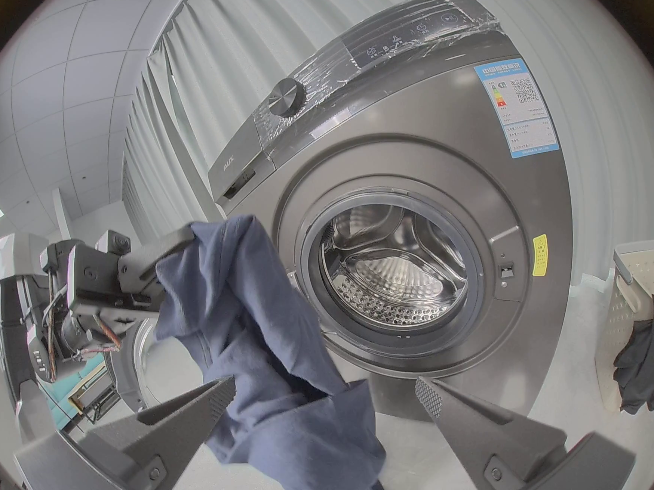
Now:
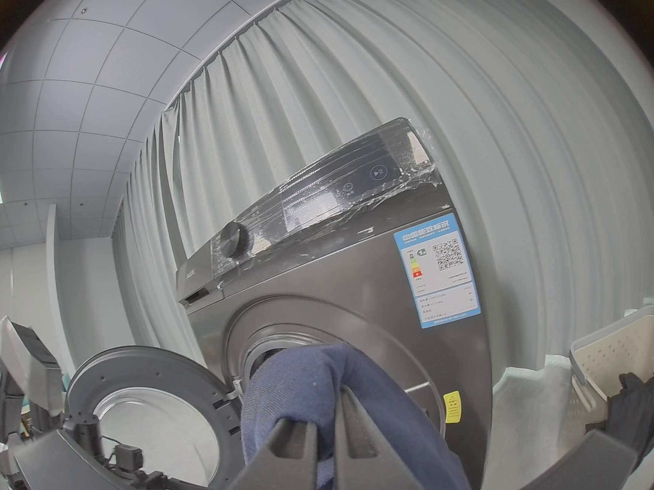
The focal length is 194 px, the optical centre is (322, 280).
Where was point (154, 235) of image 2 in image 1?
[167, 175]
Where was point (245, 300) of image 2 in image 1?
[305, 161]
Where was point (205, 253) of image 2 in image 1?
[247, 130]
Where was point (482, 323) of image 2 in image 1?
[561, 161]
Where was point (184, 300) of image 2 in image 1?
[222, 198]
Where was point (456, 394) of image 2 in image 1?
[543, 238]
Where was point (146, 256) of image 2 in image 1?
[162, 200]
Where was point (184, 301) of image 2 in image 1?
[222, 198]
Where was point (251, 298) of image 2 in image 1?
[312, 156]
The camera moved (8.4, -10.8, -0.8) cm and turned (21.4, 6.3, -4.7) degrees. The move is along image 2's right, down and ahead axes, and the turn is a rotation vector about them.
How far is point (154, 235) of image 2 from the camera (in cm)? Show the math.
In image 1: (167, 175)
Lens distortion: too large to triangulate
Estimated depth ≈ 134.5 cm
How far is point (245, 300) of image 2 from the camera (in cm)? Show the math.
In image 1: (305, 161)
Lens distortion: too large to triangulate
Estimated depth ≈ 31.9 cm
